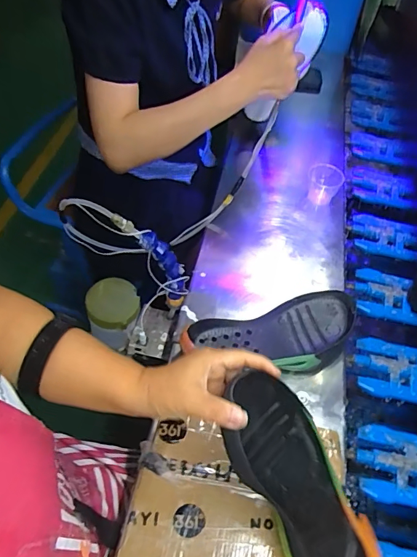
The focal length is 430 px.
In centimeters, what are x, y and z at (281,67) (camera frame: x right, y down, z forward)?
(10.7, -30.2, 63.0)

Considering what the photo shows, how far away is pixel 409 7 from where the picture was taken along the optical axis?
1.064 m

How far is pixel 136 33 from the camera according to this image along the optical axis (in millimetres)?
636

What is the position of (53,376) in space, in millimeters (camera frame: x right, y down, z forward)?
(-140, 89, 394)

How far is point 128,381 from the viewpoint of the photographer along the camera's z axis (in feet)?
1.275

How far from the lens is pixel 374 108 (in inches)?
42.18

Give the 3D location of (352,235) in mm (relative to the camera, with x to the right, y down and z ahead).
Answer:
(272, -81, 802)

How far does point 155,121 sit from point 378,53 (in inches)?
34.65

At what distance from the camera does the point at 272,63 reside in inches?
24.83

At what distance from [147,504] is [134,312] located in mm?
255

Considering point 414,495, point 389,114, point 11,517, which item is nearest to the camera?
point 11,517

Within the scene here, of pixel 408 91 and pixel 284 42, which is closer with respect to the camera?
pixel 284 42

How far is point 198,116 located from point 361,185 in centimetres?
40.5

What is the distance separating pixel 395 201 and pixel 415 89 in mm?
456

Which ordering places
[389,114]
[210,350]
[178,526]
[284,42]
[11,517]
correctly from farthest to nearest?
[389,114] > [284,42] > [178,526] > [210,350] > [11,517]

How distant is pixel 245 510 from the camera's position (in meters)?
0.459

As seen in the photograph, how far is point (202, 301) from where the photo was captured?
2.112 feet

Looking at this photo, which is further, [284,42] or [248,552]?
[284,42]

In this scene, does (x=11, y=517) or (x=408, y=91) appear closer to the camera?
(x=11, y=517)

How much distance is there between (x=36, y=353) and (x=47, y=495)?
0.491 ft

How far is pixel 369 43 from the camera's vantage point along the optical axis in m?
1.220

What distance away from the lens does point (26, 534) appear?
0.246 m

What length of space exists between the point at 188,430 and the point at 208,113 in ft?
1.520
